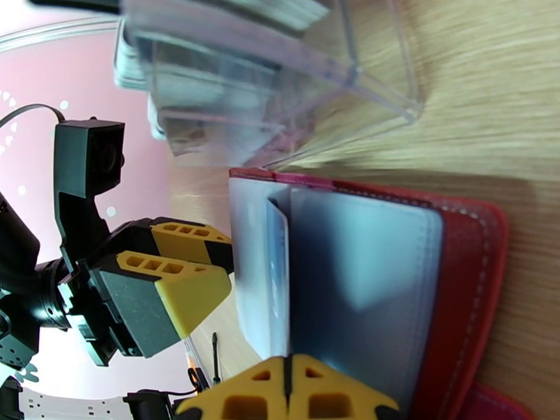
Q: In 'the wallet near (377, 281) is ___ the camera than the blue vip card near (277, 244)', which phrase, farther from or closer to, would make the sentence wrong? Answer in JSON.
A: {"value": "farther from"}
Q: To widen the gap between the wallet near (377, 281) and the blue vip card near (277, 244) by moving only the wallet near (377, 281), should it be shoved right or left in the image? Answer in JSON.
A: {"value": "right"}
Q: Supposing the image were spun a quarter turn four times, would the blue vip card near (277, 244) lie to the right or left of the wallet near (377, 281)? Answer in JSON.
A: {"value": "left"}
